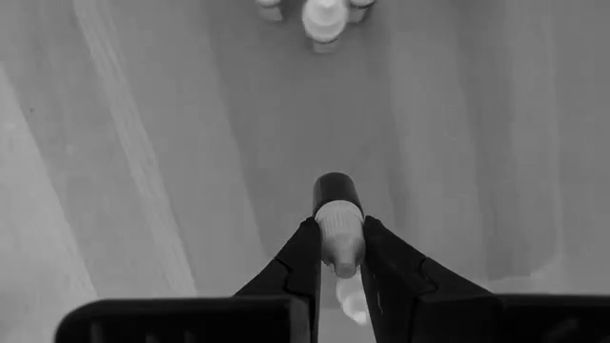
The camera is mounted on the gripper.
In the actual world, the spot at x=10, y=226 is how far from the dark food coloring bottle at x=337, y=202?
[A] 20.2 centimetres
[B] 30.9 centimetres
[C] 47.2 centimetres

[A]

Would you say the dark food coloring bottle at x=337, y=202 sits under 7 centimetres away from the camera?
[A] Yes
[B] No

[B]

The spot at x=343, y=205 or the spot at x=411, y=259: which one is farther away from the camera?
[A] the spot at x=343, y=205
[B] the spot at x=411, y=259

[A]

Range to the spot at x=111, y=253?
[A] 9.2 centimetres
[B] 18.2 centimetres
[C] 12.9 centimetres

[B]

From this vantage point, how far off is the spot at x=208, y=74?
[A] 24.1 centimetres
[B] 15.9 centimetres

[B]

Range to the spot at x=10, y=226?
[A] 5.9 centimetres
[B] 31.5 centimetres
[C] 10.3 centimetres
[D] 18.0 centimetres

[D]

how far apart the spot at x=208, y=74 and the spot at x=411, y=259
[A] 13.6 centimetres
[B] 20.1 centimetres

[A]

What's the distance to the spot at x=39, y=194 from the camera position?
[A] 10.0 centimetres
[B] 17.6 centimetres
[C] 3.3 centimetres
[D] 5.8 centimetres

[B]

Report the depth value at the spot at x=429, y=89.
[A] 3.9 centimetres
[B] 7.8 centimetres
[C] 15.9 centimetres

[C]

